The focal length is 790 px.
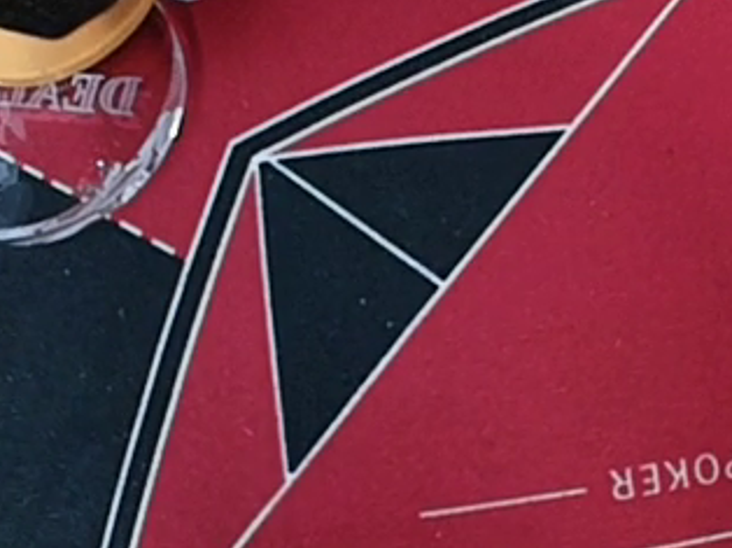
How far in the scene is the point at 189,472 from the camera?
0.13m

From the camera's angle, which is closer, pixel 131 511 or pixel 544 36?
pixel 131 511

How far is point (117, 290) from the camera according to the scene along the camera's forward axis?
14.1cm

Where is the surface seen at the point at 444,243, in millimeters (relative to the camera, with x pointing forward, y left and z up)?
(142, -14, 5)

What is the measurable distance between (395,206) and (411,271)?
0.041ft

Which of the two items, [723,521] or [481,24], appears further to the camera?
[481,24]

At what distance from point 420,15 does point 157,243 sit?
0.225 ft

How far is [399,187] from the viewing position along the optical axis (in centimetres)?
14.5

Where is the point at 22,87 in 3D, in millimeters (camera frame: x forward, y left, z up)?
(142, 67, 37)

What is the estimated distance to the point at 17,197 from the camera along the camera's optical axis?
0.479ft

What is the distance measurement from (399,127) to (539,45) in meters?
0.03

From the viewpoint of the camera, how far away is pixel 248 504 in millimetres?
131

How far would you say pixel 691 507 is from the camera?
128 mm

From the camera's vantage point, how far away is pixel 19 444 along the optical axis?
0.441 ft

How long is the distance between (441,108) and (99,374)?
8.0cm

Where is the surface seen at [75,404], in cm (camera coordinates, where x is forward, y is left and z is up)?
(13.6, 5.3, -2.3)

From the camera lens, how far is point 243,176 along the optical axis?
146 mm

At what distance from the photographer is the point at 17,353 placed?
13.9 centimetres

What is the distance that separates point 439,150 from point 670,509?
0.256 ft

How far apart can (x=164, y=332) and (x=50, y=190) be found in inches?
1.48
